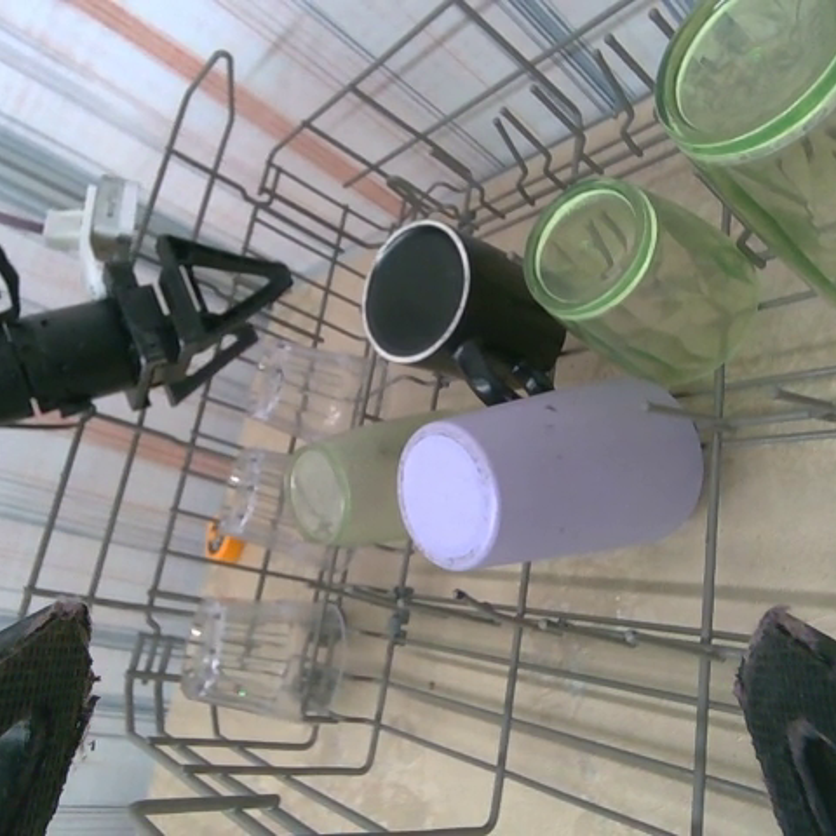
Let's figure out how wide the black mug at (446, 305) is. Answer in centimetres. 7.2
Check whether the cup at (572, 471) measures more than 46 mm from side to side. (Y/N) Y.
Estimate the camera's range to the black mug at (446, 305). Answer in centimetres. 35.8
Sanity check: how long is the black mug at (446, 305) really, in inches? 4.6
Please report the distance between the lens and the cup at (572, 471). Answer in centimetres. 27.8
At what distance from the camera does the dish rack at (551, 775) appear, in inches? 14.5
